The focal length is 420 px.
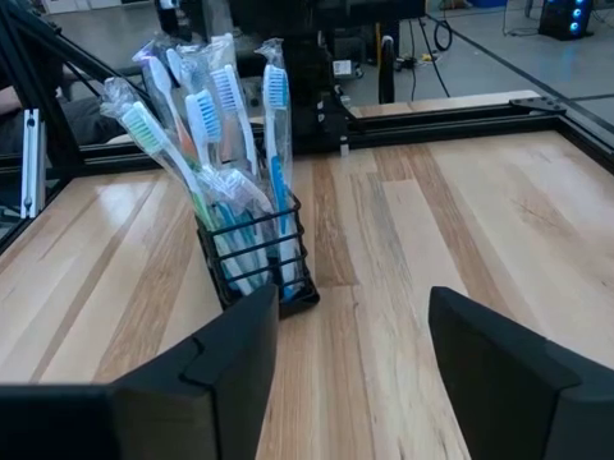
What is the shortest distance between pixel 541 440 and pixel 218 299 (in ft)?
1.126

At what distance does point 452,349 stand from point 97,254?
454 mm

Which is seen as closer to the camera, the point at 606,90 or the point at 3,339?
the point at 3,339

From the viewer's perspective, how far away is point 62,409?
36 mm

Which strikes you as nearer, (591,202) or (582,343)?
(582,343)

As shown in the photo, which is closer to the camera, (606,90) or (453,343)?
(453,343)

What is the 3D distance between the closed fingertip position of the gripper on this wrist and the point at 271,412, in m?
0.210

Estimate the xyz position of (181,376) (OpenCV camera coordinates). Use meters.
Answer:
(-0.018, 0.021, 0.061)

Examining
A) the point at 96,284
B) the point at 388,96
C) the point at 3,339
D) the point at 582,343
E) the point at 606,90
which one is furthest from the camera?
the point at 606,90

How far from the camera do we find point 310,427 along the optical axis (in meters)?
0.273

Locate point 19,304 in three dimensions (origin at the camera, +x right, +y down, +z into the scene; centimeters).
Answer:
(-27.9, 7.3, 40.6)

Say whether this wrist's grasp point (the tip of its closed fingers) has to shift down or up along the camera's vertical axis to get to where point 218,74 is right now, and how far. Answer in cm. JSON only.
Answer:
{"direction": "up", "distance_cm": 11.9}

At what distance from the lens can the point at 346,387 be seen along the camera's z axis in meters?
0.294

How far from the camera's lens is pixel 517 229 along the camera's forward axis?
41.8 cm

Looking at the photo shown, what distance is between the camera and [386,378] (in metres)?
0.296

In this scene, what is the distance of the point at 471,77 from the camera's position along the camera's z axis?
3.465 m

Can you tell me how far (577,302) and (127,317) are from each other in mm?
386

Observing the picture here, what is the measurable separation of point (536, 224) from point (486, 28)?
211.89 inches

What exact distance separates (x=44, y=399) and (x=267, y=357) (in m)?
0.060

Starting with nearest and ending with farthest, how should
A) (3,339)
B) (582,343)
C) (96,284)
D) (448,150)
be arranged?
(582,343) < (3,339) < (96,284) < (448,150)

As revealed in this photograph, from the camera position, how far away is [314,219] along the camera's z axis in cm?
47.5

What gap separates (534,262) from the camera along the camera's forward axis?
376 millimetres

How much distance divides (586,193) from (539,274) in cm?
16.2

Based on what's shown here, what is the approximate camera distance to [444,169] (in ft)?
1.755

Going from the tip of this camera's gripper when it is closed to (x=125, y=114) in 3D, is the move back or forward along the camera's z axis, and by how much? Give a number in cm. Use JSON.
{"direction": "forward", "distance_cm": 14.0}

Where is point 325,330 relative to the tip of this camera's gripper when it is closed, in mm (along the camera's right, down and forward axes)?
(3, 63, 230)

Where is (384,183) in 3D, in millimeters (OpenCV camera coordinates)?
(98, -59, 524)
